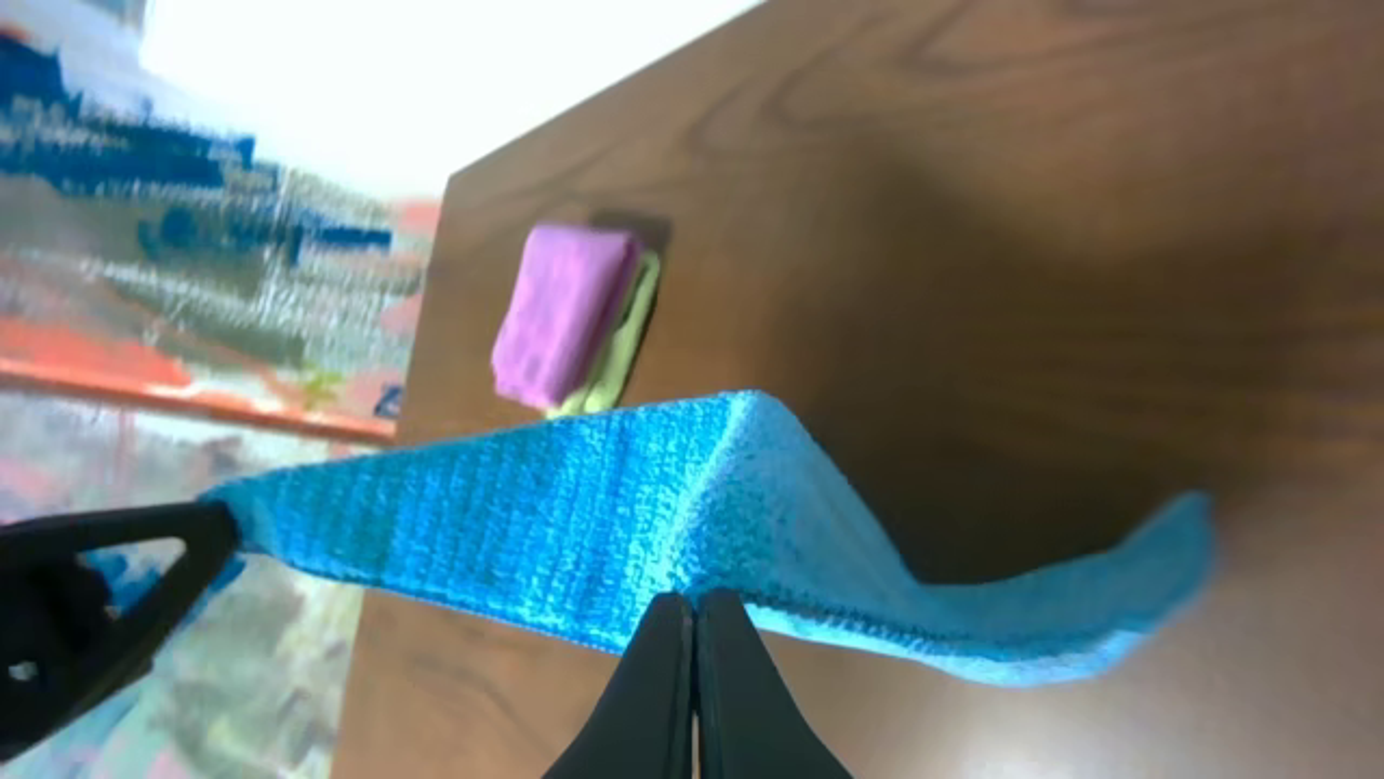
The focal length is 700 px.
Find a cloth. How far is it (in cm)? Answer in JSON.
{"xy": [578, 267], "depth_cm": 55.5}
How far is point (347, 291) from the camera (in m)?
1.100
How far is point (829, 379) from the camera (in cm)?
42.5
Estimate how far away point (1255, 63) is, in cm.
29.5
